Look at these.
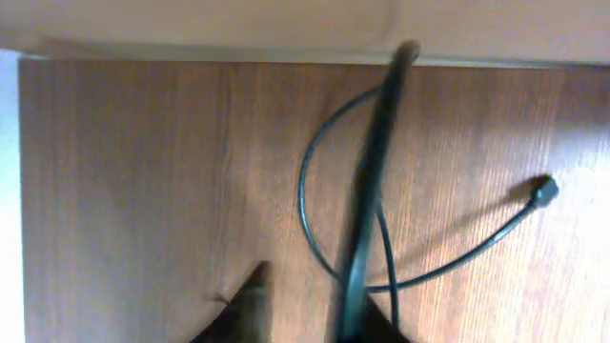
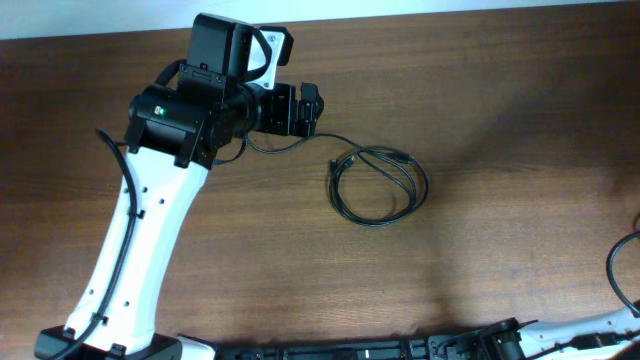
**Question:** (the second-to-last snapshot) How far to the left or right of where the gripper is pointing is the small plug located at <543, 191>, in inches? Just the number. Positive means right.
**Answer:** 7

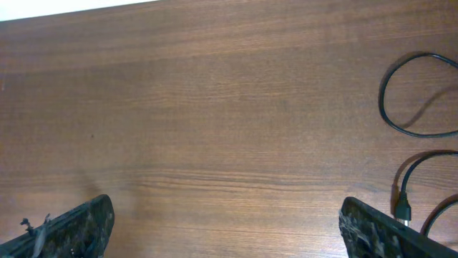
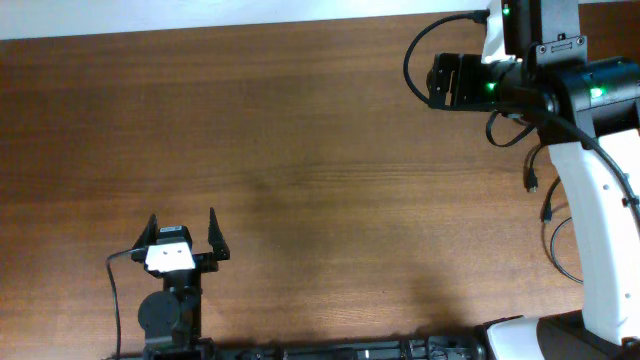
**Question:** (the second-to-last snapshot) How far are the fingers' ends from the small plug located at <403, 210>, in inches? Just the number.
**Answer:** 16

